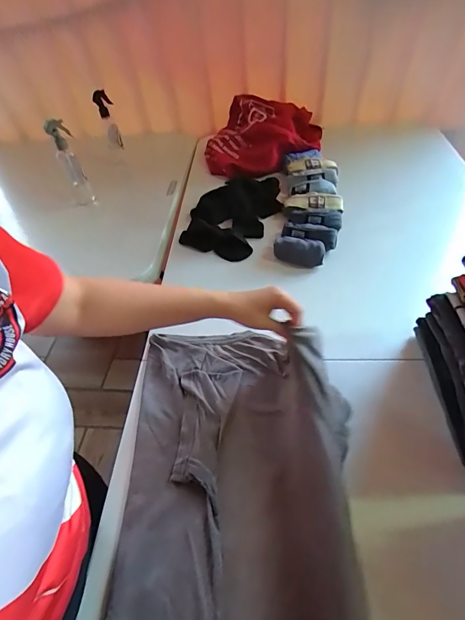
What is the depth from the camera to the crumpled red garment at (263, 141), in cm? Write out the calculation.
Edge pixels: (207, 142), (320, 142)
Actual size parallel to the image plane ≈ 32.3 cm
Size in the image = 320 - 207 = 113 px
Focal length ≈ 360 px
Depth = focal length · actual size / size in the image = 360 · 32.3 / 113 = 102.9 cm
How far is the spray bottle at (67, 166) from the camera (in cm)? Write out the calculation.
Edge pixels: (51, 118), (90, 204)
Actual size parallel to the image plane ≈ 23.8 cm
Size in the image = √((90 - 51)² + (204 - 118)²) = 94 px
Depth = focal length · actual size / size in the image = 360 · 23.8 / 94 = 91.1 cm
